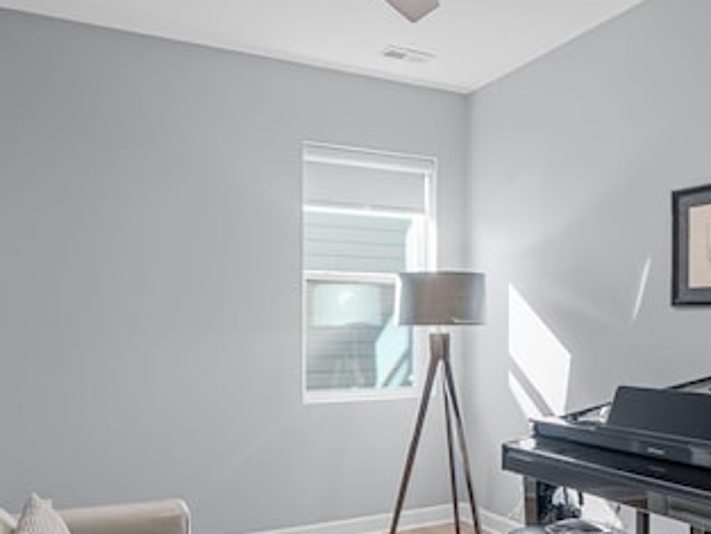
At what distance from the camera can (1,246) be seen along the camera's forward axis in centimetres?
349

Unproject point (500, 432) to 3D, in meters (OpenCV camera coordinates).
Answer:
(0.89, 1.01, 4.24)

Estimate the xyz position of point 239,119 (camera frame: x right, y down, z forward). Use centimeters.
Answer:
(-64, -82, 402)

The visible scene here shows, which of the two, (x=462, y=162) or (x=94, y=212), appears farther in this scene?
(x=462, y=162)

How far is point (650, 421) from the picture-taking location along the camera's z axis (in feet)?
8.85

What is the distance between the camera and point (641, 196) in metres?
3.33

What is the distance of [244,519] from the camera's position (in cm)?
392

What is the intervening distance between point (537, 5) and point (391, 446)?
2.62 metres

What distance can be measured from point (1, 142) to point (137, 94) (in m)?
0.70

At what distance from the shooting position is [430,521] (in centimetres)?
441

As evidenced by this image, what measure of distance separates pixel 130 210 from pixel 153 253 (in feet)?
0.82

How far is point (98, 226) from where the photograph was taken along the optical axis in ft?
12.1

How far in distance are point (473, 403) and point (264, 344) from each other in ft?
4.66

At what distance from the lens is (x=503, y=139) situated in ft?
14.2

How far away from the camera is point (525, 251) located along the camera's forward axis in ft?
13.4

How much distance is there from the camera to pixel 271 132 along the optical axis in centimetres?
410

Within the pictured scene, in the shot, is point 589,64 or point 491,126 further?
point 491,126

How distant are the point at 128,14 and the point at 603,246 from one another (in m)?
2.63

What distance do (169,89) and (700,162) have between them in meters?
2.68

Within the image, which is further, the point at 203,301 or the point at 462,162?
the point at 462,162

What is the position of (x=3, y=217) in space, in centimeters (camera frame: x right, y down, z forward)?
(-170, -24, 350)
